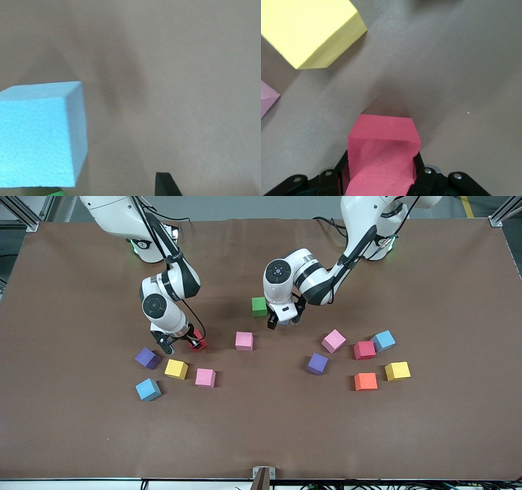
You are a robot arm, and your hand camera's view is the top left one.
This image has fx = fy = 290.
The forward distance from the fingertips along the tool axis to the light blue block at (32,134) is 11mm.
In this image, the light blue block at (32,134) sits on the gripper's left.
